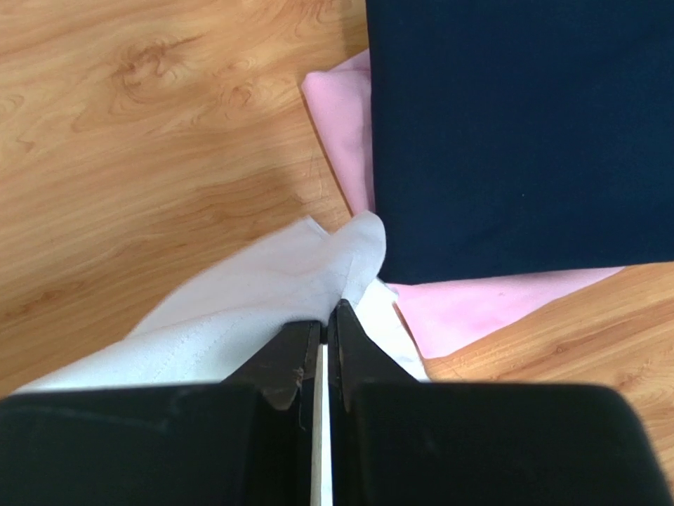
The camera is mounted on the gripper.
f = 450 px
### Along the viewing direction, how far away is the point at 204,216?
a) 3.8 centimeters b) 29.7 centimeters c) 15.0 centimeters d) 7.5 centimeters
b

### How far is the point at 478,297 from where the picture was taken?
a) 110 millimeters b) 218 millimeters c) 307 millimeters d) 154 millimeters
c

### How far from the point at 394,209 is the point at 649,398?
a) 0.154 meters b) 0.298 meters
b

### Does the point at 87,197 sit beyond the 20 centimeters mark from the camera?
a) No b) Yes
b

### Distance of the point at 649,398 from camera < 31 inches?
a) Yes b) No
a

